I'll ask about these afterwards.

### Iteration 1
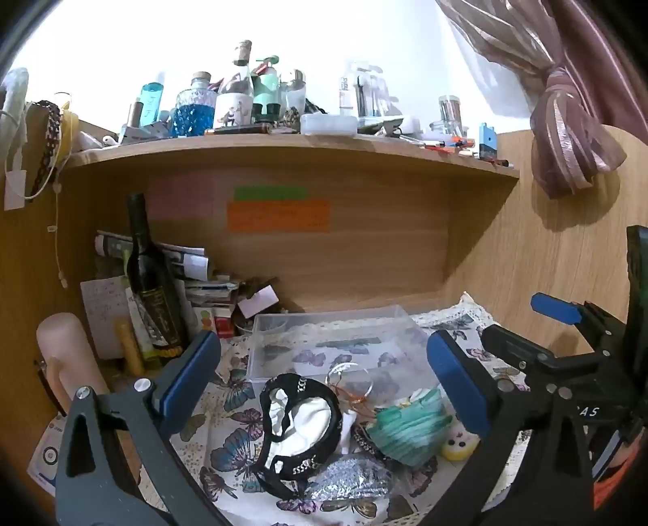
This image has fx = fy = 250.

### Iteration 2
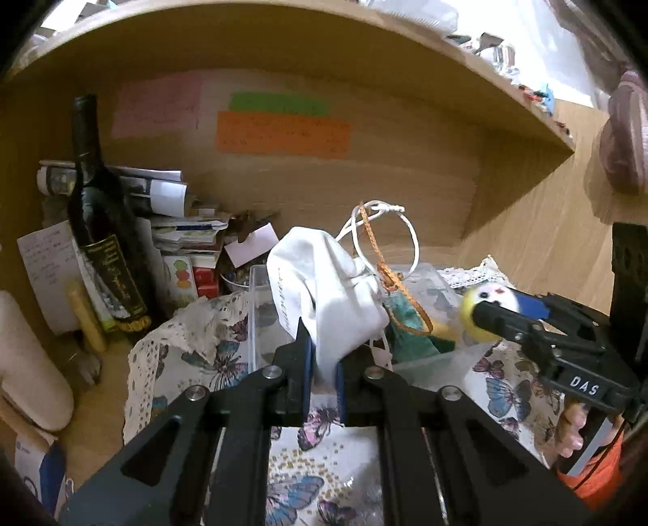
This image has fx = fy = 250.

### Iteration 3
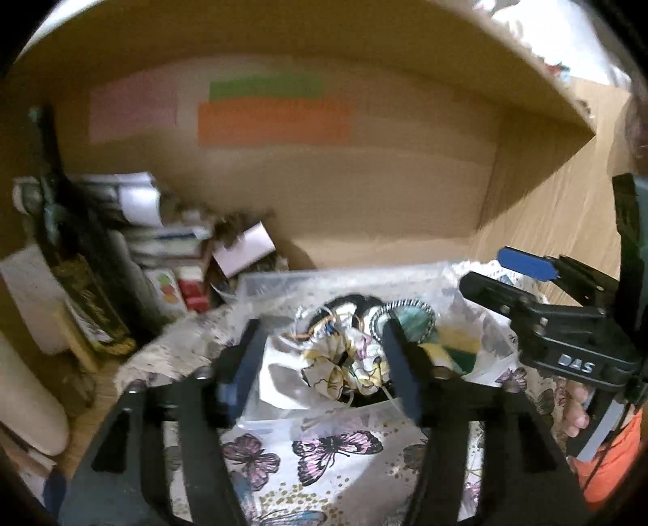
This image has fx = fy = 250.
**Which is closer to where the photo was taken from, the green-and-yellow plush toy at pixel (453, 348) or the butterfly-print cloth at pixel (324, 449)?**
the butterfly-print cloth

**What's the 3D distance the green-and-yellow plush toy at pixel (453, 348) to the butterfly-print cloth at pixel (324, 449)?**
160 mm

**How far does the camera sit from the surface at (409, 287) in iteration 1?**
591 mm

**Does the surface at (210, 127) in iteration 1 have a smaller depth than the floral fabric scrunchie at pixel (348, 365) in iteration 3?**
no

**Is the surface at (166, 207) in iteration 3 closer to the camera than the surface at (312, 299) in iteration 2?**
no

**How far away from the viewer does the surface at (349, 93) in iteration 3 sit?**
277 mm

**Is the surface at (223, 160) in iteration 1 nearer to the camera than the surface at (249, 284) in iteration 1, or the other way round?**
the surface at (223, 160) in iteration 1

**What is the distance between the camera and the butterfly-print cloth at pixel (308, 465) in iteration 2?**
163 mm

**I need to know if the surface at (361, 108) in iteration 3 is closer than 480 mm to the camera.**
yes

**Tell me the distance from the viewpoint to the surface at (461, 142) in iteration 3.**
352 mm

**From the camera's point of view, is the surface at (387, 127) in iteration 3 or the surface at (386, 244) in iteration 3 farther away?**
the surface at (386, 244) in iteration 3

